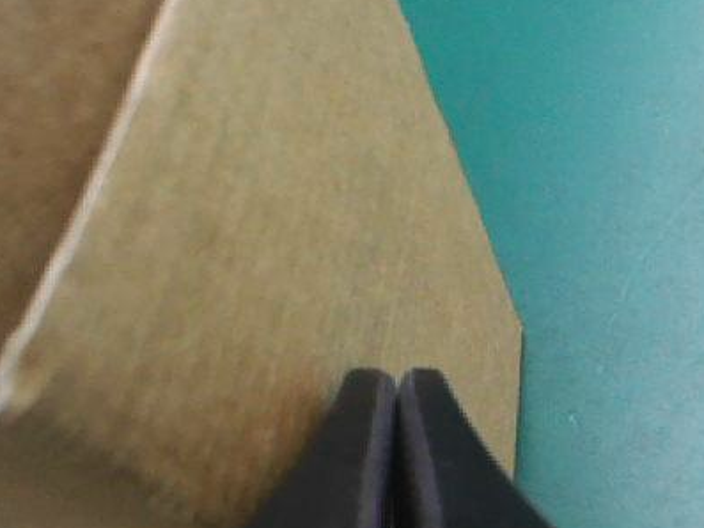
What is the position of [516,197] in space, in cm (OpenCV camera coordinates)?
(5.4, -2.2, 28.3)

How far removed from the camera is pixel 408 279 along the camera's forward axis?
0.511ft

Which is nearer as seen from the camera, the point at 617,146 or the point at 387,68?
the point at 387,68

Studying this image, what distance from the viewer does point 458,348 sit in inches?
7.40

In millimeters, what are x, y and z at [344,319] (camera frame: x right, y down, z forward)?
(-1, 8, 128)

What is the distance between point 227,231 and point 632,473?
0.174 metres

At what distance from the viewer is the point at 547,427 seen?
24.9 cm

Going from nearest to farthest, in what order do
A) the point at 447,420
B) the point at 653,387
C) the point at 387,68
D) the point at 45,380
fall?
the point at 45,380
the point at 447,420
the point at 387,68
the point at 653,387

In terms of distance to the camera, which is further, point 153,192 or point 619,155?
point 619,155

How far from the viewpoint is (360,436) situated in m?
0.099

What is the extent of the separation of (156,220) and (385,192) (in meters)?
0.063

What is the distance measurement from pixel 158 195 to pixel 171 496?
3.0 centimetres

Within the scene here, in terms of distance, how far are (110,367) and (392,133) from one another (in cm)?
7.8

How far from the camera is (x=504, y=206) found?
28.3 cm

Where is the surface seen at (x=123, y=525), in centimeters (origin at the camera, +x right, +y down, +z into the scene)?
(-2.6, 2.9, 10.2)

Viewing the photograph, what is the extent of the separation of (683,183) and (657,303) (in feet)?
0.132

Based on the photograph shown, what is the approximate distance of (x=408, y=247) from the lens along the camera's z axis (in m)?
0.156

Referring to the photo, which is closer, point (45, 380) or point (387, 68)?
point (45, 380)

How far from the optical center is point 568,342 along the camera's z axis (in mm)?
256

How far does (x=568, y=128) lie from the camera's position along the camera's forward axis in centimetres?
28.6

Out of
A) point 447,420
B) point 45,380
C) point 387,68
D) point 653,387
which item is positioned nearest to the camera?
point 45,380

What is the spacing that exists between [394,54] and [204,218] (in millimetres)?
63

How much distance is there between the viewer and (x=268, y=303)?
0.350ft
